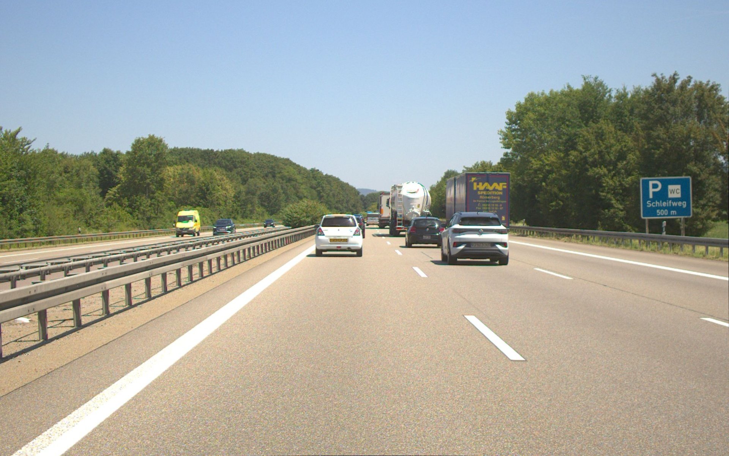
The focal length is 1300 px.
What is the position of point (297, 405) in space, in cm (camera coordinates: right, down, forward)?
(-52, 144, 1039)

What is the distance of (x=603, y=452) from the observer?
855 cm

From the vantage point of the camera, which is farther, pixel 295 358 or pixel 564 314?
pixel 564 314

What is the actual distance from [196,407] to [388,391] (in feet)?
5.94

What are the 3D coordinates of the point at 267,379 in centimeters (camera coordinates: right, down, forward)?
(-88, 142, 1199)

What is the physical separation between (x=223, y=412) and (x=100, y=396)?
1.30 m

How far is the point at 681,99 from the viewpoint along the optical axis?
2873 inches

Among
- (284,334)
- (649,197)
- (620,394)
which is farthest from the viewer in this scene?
(649,197)

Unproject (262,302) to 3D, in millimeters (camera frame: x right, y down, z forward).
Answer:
(-1702, 1345, 22280)

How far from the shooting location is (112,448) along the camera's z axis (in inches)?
329

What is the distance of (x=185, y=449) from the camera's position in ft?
27.7

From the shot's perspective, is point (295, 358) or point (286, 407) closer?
point (286, 407)

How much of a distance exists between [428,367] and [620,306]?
9780 mm

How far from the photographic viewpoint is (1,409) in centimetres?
1009

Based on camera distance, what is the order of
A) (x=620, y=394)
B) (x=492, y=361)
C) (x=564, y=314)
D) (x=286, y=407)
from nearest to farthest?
(x=286, y=407)
(x=620, y=394)
(x=492, y=361)
(x=564, y=314)

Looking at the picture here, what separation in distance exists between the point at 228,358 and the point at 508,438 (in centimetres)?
536

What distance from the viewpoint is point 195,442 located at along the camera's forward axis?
868 cm

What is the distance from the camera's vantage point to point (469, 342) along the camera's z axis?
611 inches

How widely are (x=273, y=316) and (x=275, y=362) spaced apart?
19.8ft

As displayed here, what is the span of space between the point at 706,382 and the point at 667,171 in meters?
62.9

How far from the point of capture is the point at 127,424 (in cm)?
943

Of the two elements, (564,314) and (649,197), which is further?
(649,197)

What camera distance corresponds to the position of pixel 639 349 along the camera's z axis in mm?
15017
